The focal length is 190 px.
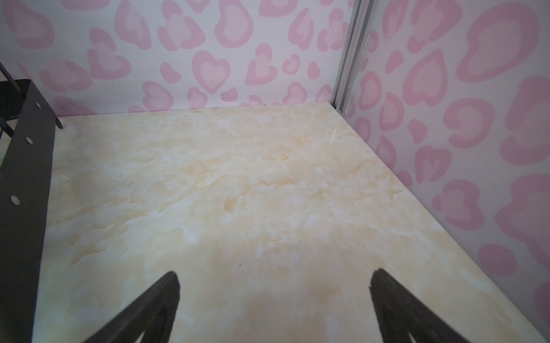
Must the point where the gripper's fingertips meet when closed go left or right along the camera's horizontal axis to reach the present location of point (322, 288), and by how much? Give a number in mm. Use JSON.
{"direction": "right", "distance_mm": 45}

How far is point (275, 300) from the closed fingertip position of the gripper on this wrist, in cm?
8.8

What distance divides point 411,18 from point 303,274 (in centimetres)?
38.5

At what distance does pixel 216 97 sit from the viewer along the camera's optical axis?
0.42 meters

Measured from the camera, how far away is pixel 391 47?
1.115 ft

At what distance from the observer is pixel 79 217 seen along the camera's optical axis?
0.21 meters

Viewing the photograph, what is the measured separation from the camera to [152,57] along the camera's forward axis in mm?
354

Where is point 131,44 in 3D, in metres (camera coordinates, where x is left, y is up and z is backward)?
(0.248, 0.209, -0.336)

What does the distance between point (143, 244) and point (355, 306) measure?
20.7 cm

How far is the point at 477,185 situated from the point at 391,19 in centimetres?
28.6

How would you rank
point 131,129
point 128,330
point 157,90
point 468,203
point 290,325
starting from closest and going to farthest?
point 128,330 < point 290,325 < point 468,203 < point 131,129 < point 157,90

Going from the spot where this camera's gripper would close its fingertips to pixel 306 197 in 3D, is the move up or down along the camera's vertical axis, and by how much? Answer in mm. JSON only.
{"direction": "up", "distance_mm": 20}

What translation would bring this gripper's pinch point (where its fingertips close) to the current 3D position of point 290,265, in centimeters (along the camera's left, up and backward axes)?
(-1.7, -3.4, -9.2)

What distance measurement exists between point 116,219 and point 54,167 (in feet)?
0.47

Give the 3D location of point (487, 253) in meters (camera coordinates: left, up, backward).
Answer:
(-0.269, -0.094, -0.240)

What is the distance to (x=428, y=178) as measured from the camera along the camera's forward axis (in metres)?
0.30

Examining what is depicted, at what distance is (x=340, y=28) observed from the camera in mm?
389

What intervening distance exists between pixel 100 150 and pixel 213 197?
20.0 centimetres

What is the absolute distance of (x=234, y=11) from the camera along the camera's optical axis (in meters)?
0.34

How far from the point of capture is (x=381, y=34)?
356 mm

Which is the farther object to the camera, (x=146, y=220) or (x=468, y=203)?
(x=468, y=203)

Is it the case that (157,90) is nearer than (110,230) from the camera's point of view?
No

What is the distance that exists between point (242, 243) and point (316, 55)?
0.39m

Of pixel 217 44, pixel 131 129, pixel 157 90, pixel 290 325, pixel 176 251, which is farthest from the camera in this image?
pixel 157 90

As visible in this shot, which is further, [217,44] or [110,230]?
[217,44]

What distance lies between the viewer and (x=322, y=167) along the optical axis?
29.0 cm

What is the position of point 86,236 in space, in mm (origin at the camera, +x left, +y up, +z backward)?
(190, -61, -195)
